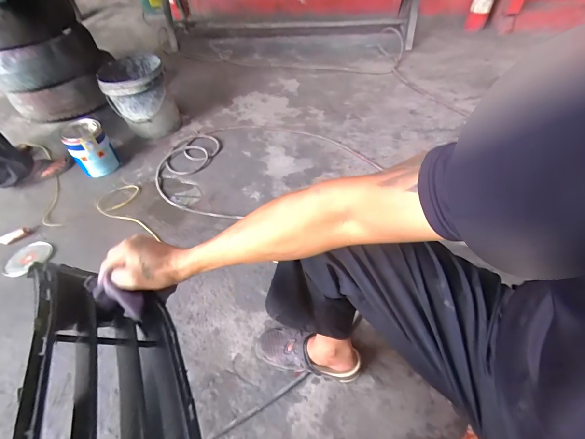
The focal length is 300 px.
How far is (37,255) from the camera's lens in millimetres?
1069

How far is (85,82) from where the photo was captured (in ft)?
5.082

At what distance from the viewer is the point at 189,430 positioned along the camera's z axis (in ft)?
1.059

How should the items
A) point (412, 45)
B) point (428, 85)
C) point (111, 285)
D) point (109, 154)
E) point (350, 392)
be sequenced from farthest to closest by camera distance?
1. point (412, 45)
2. point (428, 85)
3. point (109, 154)
4. point (350, 392)
5. point (111, 285)

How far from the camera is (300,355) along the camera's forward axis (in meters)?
0.724

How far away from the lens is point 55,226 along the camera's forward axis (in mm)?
1206

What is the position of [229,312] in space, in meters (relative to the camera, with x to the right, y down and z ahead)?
(-0.187, 0.278, 0.893)

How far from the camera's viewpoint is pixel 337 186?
0.345 m

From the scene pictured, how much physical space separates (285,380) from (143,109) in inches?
50.72

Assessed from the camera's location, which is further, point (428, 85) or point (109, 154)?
point (428, 85)

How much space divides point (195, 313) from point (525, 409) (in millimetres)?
810

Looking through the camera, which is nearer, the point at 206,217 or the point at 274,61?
the point at 206,217

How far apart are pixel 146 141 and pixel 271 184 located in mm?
803

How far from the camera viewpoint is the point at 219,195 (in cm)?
121.0

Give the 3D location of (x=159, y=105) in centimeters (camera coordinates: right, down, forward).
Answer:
(-62.6, -53.5, 139.8)

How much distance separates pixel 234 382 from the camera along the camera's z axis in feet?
2.529

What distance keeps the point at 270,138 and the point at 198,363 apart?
3.405 ft

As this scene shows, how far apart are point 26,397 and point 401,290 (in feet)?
1.451

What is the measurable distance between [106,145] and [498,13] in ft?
8.232

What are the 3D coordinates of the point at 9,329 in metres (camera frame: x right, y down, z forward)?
(-0.820, 0.318, 0.863)

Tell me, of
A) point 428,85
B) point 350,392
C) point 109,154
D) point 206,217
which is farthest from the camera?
point 428,85

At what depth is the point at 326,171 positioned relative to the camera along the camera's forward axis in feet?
4.462

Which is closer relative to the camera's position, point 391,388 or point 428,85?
point 391,388
